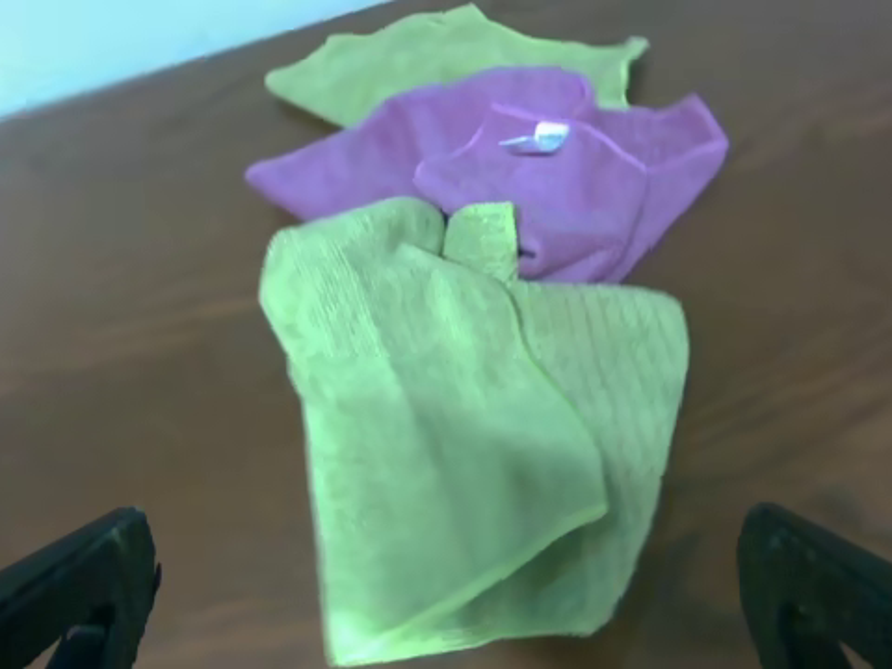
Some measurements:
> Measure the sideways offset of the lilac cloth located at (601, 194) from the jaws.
right by 3.3 in
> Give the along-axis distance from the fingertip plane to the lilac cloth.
approx. 9.6 in
